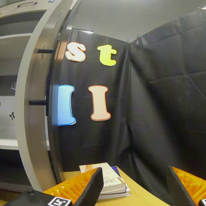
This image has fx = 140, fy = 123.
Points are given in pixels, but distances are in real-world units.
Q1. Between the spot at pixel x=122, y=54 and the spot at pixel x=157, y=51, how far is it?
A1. roughly 42.3cm

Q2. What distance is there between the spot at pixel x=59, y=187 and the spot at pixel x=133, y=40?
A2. roughly 138.6cm

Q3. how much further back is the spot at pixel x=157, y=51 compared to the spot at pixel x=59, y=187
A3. roughly 77.8cm

